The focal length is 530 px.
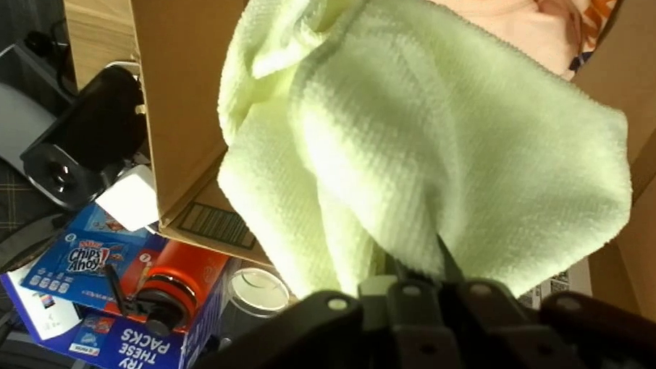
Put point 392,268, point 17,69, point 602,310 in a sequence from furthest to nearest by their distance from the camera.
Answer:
point 17,69
point 392,268
point 602,310

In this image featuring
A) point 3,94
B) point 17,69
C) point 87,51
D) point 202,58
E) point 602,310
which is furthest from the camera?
point 17,69

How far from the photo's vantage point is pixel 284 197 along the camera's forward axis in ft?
0.577

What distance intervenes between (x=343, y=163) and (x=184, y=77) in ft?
1.054

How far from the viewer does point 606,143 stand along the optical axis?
6.71 inches

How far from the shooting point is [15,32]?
166.9 cm

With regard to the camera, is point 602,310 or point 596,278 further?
point 596,278

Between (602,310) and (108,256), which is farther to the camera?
(108,256)

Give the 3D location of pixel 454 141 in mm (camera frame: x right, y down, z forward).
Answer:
(40, -14, 171)

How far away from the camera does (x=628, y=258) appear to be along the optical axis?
1.767ft

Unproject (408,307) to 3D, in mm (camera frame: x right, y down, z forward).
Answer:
(18, 28, 120)

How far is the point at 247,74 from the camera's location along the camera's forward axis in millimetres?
203

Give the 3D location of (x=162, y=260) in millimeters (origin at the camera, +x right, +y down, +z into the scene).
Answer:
(-198, 92, 631)

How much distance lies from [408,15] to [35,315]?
77.6 centimetres

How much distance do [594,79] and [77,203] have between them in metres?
0.620

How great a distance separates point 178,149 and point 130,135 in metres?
0.274

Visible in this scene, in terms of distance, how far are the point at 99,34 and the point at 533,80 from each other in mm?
662

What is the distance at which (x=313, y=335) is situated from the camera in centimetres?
10.8

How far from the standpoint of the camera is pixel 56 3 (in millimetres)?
1570

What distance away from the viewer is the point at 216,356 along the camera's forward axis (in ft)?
0.328

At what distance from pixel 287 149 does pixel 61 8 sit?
168.0 centimetres

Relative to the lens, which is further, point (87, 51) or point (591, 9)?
point (87, 51)

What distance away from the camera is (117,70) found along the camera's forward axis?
2.372ft
